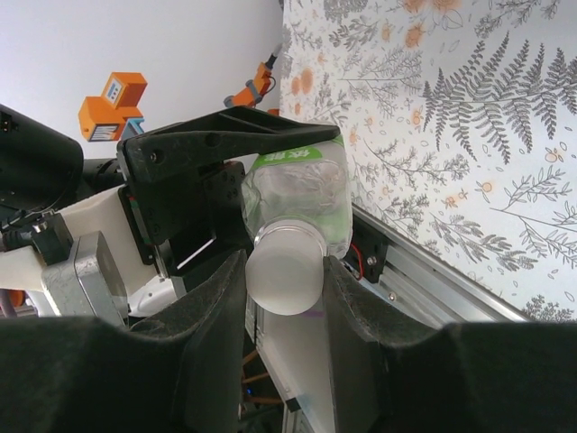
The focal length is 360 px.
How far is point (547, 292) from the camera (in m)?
0.274
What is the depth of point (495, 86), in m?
0.291
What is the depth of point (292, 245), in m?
0.137
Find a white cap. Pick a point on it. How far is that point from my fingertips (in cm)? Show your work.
Where the fingertips would meet: at (286, 260), depth ≈ 14.9 cm
White cap: at (285, 261), depth ≈ 13.6 cm
Forward = object depth - fingertip depth = 13.6 - 14.9 = -1.3 cm
Right of the fingertips ≈ 0.0 cm
Down from the fingertips ≈ -0.1 cm
Total distance = sqrt(forward^2 + right^2 + down^2) = sqrt((-1.3)^2 + 0.0^2 + (-0.1)^2) = 1.3 cm
